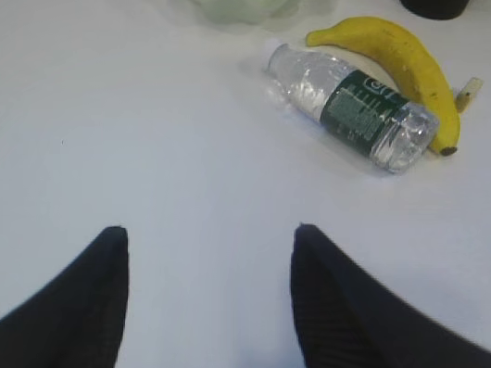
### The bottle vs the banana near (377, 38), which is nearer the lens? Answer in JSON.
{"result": "bottle"}

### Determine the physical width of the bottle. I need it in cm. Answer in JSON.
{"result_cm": 5.9}

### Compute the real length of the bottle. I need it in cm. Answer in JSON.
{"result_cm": 17.3}

